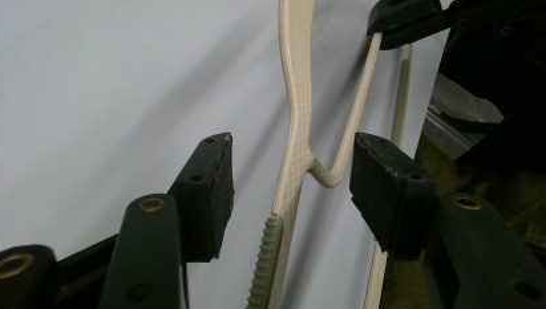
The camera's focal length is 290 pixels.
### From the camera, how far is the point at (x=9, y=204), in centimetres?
14.8 cm

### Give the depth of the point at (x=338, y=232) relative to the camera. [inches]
8.2 in

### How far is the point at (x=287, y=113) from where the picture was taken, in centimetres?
23.5 cm

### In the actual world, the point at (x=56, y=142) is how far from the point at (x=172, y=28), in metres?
0.122 m

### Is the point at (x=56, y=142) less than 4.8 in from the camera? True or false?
False

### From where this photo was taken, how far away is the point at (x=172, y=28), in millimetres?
229 mm

